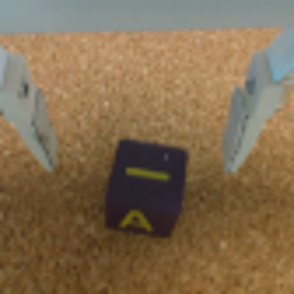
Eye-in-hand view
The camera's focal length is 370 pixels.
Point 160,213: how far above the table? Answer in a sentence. It's 31 millimetres up.
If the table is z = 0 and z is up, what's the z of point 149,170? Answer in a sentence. Its height is 36 millimetres.
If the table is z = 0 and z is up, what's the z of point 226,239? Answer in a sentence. Its height is 0 millimetres.
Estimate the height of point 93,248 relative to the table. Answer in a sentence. Its height is 0 millimetres.
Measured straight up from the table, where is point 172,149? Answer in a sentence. Its height is 36 millimetres.
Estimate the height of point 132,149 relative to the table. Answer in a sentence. It's 35 millimetres up.
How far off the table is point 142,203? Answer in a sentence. It's 35 millimetres up.
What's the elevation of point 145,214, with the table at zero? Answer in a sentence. It's 27 millimetres up.
